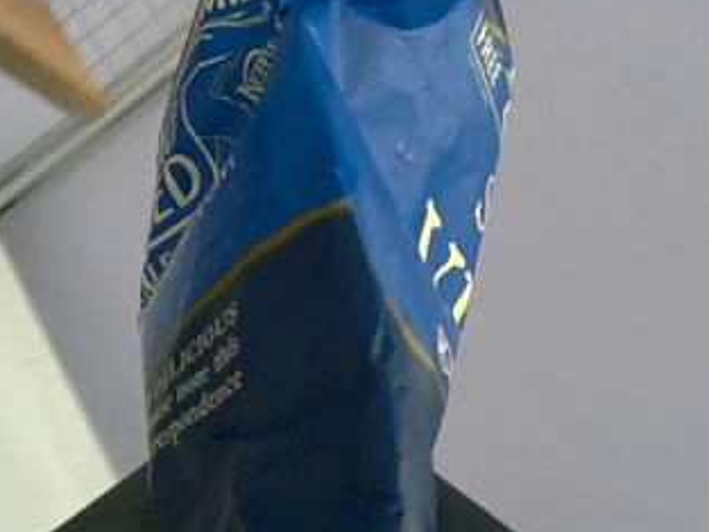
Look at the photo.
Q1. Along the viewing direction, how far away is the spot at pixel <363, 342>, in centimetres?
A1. ~8 centimetres

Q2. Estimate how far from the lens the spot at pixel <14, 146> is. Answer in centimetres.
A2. ~84 centimetres

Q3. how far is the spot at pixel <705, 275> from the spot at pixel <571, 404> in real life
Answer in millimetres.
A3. ~141 millimetres

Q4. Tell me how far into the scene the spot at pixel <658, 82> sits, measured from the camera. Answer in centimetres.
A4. ~73 centimetres

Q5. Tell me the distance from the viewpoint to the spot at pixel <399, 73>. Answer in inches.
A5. ~4 inches

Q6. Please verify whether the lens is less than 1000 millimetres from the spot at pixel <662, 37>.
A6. Yes

